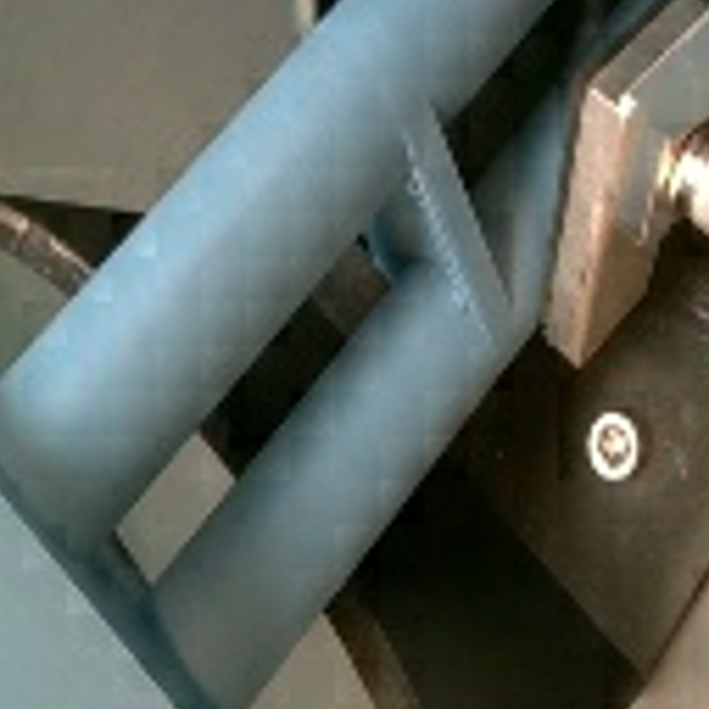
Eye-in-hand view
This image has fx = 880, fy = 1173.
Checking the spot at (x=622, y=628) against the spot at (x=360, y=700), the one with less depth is the spot at (x=622, y=628).
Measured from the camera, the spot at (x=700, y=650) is 159mm away.
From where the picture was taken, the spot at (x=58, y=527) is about 103mm away.
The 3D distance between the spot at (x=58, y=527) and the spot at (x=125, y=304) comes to 22mm.
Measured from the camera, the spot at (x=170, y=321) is 110mm away.
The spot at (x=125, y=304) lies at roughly 110mm from the camera.
